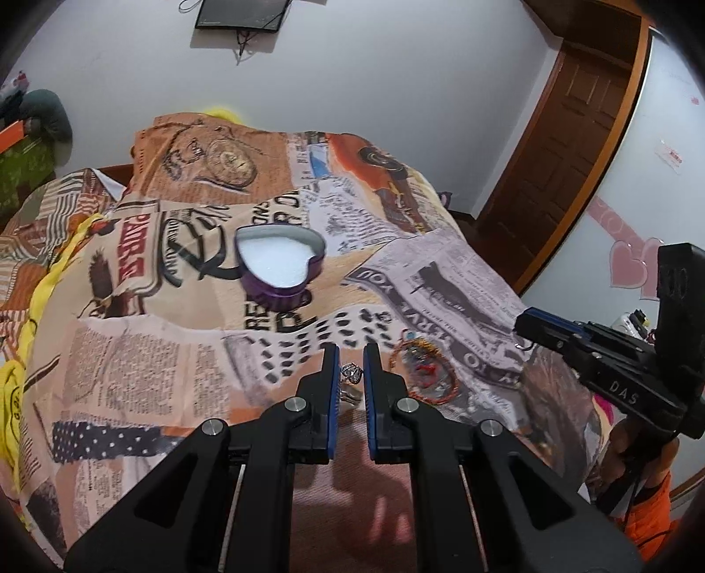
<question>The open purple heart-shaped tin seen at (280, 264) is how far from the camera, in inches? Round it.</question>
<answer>I'd say 10 in.</answer>
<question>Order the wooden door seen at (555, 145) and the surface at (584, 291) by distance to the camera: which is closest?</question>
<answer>It's the surface at (584, 291).</answer>
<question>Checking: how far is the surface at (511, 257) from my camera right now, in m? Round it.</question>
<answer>I'd say 1.82 m.</answer>
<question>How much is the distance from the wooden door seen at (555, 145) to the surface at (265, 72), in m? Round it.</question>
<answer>Just about 1.92 m.</answer>
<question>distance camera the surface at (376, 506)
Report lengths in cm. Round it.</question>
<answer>11 cm.</answer>
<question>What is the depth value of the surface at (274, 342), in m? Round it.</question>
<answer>Close to 0.23 m.</answer>
